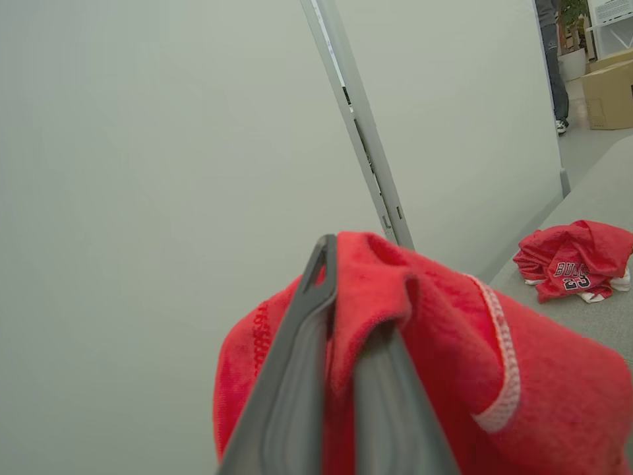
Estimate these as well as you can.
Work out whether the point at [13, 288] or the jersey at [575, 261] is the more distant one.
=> The jersey at [575, 261].
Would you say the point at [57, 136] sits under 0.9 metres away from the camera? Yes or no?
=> Yes.
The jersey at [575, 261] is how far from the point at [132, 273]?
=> 0.718 metres.
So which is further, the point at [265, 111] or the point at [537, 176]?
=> The point at [537, 176].
